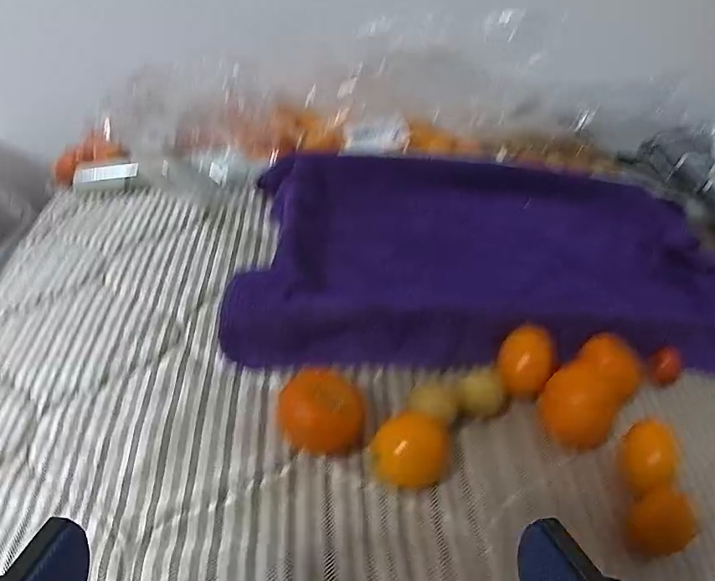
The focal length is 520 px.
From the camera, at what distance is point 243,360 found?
10.47 inches

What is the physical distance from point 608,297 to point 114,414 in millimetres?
326

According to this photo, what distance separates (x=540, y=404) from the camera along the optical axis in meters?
0.24

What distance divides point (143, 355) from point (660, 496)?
0.926 ft

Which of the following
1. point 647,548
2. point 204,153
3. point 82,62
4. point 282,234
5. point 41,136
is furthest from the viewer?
point 41,136

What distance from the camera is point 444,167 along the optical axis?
43.1 centimetres

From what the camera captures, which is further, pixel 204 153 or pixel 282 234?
pixel 204 153

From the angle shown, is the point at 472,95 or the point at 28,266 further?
the point at 472,95

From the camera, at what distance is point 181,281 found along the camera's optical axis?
33.6cm

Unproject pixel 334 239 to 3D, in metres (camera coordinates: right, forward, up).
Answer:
(-0.016, 0.369, 0.037)

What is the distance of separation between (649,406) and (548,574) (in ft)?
0.72

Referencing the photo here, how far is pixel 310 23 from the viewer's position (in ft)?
1.64

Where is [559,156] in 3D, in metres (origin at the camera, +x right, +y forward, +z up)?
(0.211, 0.498, 0.145)

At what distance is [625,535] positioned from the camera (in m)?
0.20

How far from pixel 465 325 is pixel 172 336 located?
17.0 centimetres

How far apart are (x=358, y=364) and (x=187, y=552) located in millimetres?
134

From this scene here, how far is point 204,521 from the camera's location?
7.81 inches

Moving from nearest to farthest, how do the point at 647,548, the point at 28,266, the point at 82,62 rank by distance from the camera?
the point at 647,548, the point at 28,266, the point at 82,62

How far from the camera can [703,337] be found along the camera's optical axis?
0.28m

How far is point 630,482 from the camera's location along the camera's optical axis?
214 mm

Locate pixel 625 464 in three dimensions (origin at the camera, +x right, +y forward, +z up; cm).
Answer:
(13.5, 21.9, -7.9)

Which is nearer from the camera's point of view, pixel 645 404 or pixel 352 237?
pixel 645 404

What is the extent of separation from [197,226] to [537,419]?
28.9cm
